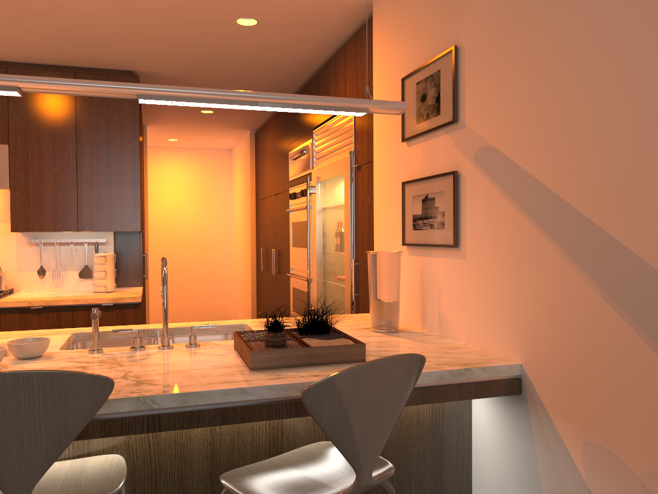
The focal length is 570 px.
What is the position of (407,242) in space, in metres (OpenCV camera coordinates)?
(0.36, -0.02, 2.65)

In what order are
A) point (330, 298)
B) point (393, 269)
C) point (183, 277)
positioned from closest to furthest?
point (393, 269) < point (330, 298) < point (183, 277)

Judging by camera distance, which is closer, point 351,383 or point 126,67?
point 351,383

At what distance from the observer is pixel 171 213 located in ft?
26.6

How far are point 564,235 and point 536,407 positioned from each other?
1.82 ft

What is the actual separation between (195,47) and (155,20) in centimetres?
50

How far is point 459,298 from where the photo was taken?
2.24m

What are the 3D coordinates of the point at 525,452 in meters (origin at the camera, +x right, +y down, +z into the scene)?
(0.64, 0.66, 1.84)

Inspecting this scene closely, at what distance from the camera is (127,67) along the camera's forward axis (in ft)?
13.9

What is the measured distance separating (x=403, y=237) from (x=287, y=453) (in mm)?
1242

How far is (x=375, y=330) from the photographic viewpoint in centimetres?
247

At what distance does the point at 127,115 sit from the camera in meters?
4.29

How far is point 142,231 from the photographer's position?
519cm

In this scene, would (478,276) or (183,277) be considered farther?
(183,277)

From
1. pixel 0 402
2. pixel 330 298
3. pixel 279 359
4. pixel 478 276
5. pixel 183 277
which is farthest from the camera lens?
pixel 183 277

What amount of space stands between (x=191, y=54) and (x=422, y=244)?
2.39 meters

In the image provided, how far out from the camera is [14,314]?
3.78 m

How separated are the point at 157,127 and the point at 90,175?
2.54 metres

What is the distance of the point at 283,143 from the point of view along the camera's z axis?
536cm

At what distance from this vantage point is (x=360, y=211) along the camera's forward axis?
3.38 metres

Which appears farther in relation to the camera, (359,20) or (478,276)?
(359,20)

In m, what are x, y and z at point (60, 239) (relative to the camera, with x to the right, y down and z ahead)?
(-2.08, -0.06, 4.41)

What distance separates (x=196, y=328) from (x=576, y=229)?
138cm
